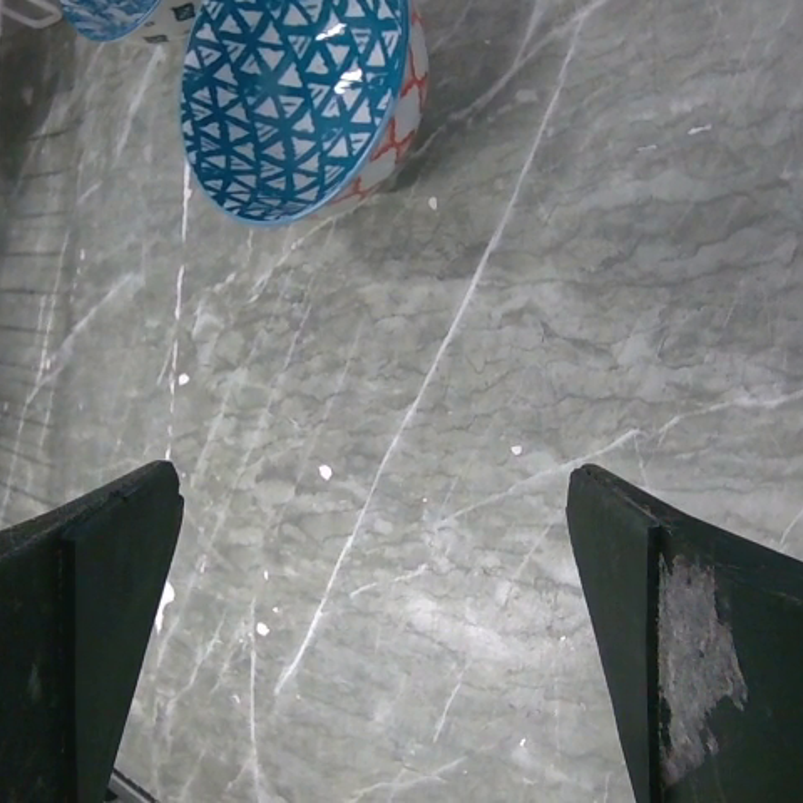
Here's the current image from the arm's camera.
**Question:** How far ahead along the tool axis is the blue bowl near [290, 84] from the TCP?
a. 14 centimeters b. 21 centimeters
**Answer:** b

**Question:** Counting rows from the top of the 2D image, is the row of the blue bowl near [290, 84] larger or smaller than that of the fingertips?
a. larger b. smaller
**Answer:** b

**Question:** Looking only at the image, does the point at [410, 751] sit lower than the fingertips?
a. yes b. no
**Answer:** a

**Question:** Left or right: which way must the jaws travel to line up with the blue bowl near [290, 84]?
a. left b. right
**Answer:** a

